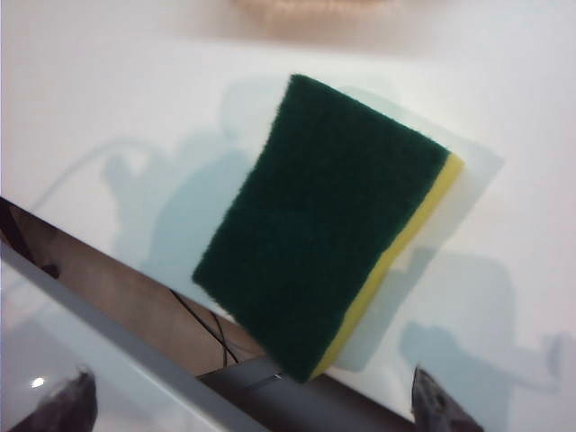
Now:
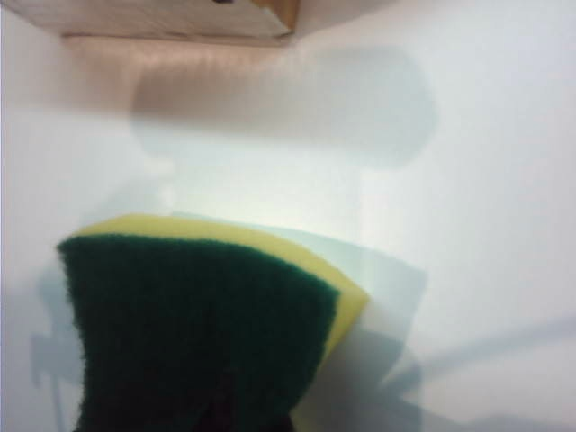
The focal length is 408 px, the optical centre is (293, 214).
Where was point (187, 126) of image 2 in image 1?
[310, 50]
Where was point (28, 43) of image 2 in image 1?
out of view
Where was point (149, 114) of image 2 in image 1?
[282, 42]
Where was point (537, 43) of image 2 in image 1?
out of view
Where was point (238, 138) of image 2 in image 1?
[346, 57]
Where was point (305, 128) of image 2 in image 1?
[394, 50]
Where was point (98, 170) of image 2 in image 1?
[238, 81]
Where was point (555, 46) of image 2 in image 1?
out of view
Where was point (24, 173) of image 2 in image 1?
[178, 84]
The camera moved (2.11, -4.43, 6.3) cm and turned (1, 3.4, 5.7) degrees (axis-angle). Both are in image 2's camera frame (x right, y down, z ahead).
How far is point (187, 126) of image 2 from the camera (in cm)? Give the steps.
In image 1: (310, 50)
Lens distortion: small
Without the rotation = (310, 50) rotated by (-1, -3.4, -5.7) degrees = (270, 58)
Disparity in x = 270 − 187 = 83 px
Pixels from centre = 270 − 293 = -23 px
Depth = (focal length × move right − pixels from centre × move ahead) ÷ disparity = (408 × 2.11 − (-23) × 6.3) ÷ 83 = (860.88 − (-144.9)) ÷ 83 = 1005.78 ÷ 83 = 12.1 cm
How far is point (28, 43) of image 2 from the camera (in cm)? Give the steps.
In image 1: out of view, so can't triangulate
Depth ≈ 15.7 cm
